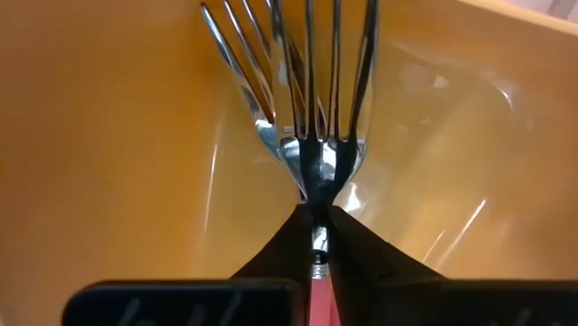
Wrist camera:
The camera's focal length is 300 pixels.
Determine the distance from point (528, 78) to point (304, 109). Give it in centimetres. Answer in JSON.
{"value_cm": 7.4}

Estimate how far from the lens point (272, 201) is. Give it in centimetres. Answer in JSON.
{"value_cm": 13.2}

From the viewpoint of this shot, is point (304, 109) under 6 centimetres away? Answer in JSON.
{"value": false}

